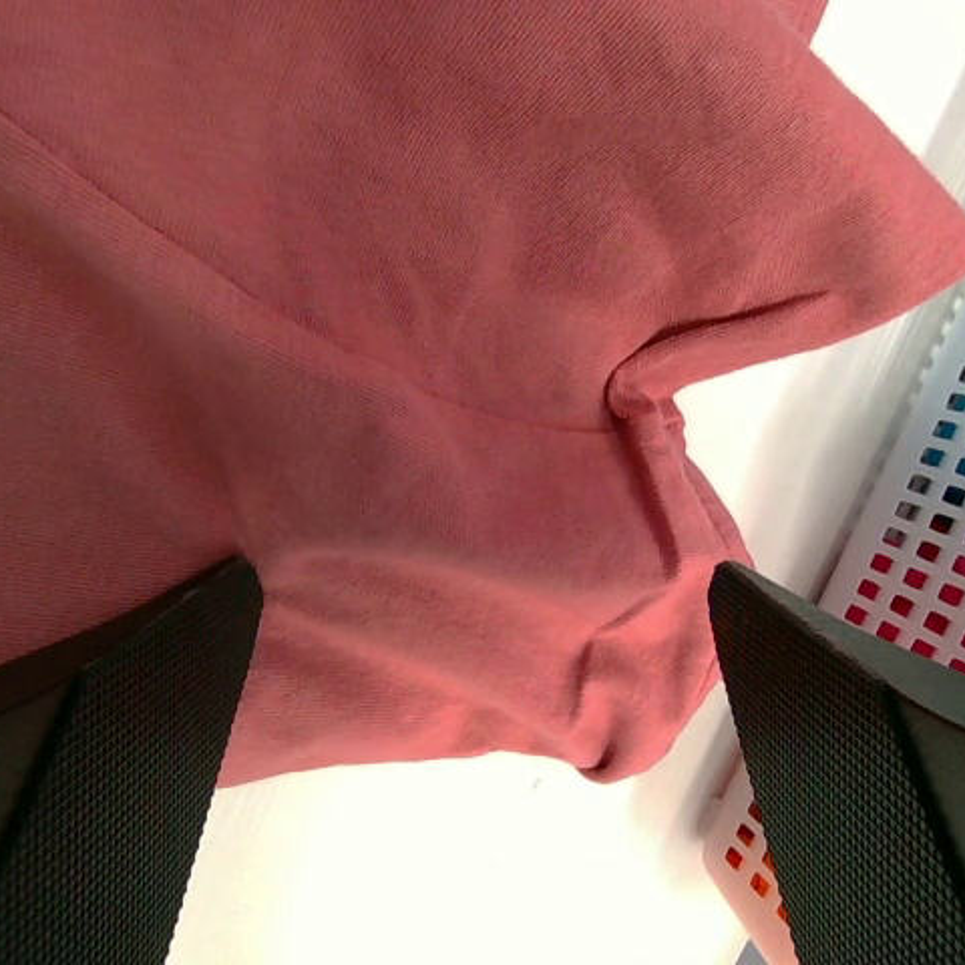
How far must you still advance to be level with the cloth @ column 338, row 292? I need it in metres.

0.029 metres

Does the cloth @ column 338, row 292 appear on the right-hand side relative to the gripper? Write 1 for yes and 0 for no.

0

